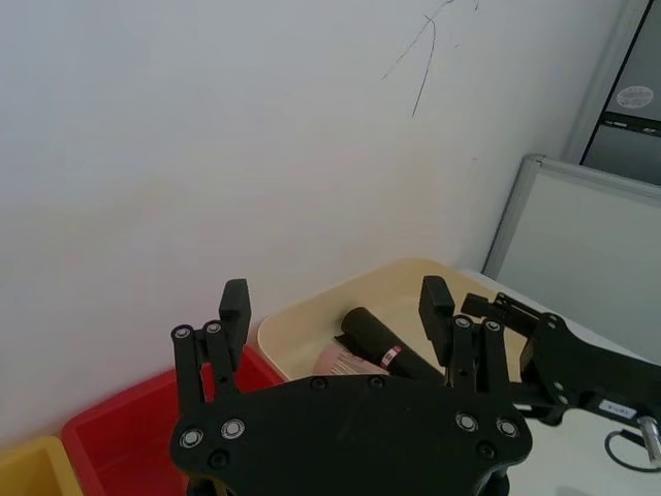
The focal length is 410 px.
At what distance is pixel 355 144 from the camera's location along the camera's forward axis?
46.6 cm

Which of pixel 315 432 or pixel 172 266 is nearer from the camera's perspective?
pixel 315 432

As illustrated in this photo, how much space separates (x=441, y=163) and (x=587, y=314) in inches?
19.50

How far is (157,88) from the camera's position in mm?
291

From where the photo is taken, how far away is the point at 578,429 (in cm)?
49.6

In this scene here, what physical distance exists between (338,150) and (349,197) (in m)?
0.069

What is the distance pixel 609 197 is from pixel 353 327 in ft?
1.866

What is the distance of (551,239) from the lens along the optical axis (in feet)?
2.770

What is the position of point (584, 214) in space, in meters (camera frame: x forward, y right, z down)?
(0.792, 0.496, -0.075)

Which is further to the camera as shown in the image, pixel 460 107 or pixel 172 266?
pixel 460 107

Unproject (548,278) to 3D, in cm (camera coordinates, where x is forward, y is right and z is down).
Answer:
(86.8, 46.7, 5.5)

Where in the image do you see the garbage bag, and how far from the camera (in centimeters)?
(385, 349), 51.1 centimeters

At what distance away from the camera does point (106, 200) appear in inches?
11.77

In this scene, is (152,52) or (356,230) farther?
(356,230)

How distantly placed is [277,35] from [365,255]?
0.317 meters

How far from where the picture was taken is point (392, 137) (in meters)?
0.508

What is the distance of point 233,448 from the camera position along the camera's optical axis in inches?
3.78

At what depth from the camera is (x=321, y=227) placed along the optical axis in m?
0.486
